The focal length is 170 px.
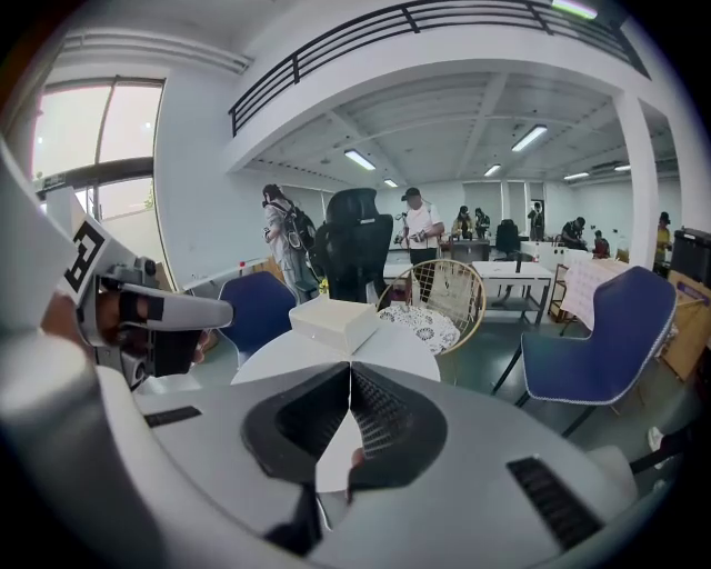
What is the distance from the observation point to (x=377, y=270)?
1.01m

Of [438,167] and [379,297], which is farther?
[438,167]

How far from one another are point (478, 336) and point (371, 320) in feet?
4.31

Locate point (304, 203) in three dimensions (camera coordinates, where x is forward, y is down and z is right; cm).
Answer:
(392.7, -197.1, -128.6)

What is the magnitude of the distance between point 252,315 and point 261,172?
3284mm

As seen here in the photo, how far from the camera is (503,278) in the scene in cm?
112.9

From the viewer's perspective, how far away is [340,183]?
506.9cm

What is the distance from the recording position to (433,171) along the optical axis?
4198 mm

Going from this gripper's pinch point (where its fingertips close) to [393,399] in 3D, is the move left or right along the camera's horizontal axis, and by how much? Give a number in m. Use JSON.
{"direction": "right", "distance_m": 0.024}

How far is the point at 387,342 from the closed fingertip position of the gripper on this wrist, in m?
0.33

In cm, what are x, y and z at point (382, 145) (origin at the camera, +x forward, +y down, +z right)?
(279.3, -274.0, 53.8)

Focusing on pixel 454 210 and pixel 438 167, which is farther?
pixel 454 210

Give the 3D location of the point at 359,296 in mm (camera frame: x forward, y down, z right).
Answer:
(964, 83, 20)

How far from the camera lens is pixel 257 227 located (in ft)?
9.21

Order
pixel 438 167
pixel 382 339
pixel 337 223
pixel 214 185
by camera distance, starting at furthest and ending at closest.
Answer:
pixel 438 167 → pixel 214 185 → pixel 337 223 → pixel 382 339

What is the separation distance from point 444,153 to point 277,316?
4.69 m

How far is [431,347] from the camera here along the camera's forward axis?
585mm

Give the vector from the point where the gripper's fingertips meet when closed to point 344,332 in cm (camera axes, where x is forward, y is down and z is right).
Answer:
(25.7, 6.1, -1.7)

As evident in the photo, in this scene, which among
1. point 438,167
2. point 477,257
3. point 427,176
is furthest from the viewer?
point 427,176

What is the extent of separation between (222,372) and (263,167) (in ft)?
11.59

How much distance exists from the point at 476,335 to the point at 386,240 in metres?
1.15

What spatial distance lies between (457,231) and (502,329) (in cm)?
276.6

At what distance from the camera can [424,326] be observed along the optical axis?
745 mm

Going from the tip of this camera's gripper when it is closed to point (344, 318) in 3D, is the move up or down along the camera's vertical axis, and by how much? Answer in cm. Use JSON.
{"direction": "down", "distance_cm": 3.9}

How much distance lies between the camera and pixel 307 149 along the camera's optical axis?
2602mm

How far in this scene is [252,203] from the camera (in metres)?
2.67

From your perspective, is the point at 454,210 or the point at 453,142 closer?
the point at 453,142
